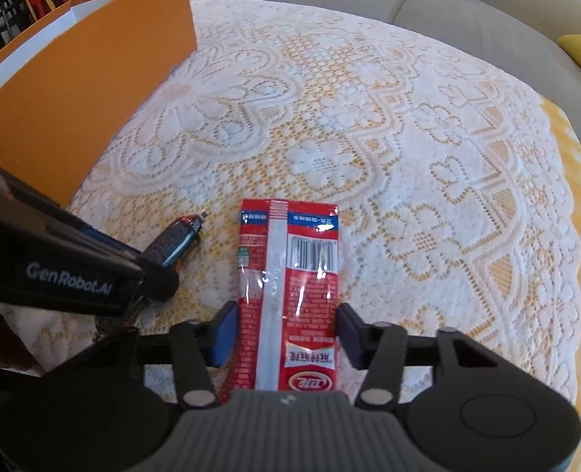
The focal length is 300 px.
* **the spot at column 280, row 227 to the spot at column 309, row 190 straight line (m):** 0.06
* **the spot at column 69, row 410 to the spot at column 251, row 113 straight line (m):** 0.25
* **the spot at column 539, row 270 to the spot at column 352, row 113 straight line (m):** 0.21
